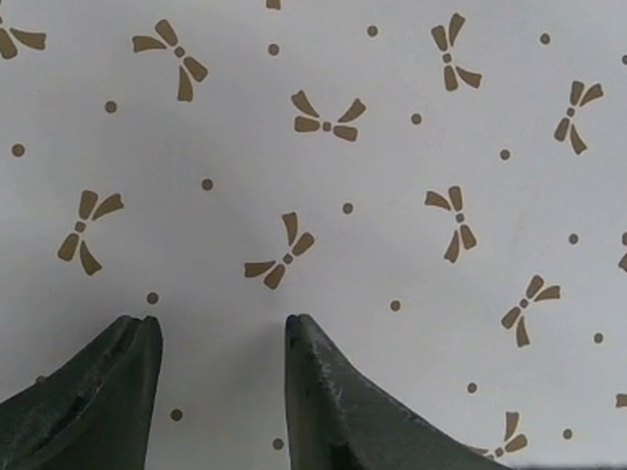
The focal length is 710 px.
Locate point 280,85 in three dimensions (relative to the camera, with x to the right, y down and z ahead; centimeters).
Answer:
(-0.8, -3.3, 15.4)

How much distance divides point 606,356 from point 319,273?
0.08 metres

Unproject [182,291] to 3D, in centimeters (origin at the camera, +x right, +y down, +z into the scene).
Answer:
(-2.8, 1.2, 15.0)

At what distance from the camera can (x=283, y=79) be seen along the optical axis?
15.4 centimetres

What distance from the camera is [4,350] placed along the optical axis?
0.449 ft

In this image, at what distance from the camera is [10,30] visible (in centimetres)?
13.0

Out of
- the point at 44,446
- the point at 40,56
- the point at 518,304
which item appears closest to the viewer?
the point at 44,446

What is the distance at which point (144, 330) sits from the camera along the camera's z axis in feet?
0.43

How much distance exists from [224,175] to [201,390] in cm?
4.7

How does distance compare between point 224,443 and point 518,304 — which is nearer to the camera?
point 224,443

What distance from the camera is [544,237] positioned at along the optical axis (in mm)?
176

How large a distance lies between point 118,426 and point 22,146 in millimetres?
63

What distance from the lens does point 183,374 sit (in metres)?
0.15

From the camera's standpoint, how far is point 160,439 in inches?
5.87

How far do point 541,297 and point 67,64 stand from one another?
0.12 m

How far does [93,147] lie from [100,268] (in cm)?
2.5

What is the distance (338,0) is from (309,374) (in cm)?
8.9

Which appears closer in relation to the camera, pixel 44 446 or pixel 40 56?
pixel 44 446

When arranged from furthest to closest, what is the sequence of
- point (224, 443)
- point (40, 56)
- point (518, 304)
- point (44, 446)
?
point (518, 304), point (224, 443), point (40, 56), point (44, 446)

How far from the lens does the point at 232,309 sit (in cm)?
15.3

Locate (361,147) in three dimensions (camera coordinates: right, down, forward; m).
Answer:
(0.011, -0.020, 0.162)

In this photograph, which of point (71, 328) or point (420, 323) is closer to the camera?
point (71, 328)

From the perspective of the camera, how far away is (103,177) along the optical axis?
14.2 cm
